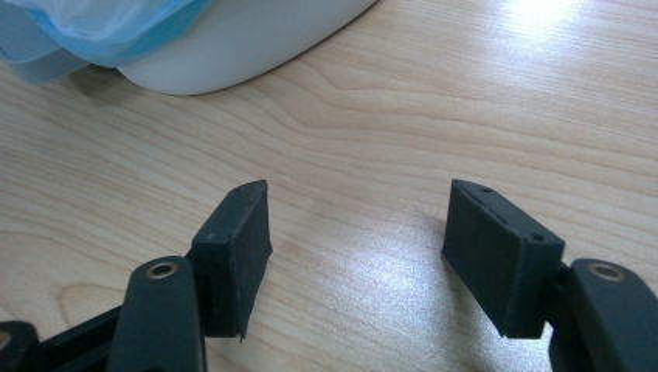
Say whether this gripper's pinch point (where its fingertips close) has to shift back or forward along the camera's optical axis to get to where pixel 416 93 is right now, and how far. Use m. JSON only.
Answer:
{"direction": "forward", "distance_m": 0.032}

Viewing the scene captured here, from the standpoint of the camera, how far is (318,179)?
126 mm

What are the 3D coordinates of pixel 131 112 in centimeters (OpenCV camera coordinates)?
(-9.1, -3.4, 15.4)

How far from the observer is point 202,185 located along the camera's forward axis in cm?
13.0

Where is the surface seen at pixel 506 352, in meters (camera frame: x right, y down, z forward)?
(0.049, 0.046, 0.092)

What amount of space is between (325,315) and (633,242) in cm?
9.9

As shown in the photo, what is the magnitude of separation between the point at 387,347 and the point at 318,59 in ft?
0.417

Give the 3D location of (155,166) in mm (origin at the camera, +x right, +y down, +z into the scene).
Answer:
(-70, -8, 136)

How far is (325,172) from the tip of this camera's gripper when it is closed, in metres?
0.021

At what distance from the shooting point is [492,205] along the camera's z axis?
3.01 inches

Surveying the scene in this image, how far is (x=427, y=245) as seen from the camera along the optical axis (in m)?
0.109

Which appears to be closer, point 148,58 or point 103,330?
point 103,330

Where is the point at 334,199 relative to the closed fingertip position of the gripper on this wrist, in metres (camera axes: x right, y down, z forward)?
(-0.007, -0.002, 0.009)

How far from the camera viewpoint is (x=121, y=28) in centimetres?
11.3

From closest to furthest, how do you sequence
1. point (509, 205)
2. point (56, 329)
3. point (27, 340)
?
point (27, 340)
point (509, 205)
point (56, 329)

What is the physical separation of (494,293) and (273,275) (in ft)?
0.212

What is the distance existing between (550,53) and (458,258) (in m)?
0.116

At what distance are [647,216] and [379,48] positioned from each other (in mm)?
122

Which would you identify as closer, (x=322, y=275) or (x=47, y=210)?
(x=322, y=275)

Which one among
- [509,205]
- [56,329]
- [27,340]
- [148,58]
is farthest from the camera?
[148,58]

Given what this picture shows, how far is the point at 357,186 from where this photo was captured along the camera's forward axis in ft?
0.404

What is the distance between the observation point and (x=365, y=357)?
0.094 m

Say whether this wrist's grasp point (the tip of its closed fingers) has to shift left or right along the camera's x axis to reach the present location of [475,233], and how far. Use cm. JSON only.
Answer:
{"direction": "right", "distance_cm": 2.5}

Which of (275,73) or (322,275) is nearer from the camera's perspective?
(322,275)

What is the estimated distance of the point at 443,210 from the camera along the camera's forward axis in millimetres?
116

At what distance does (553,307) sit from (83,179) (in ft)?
0.532

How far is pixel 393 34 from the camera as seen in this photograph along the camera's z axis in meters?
0.166
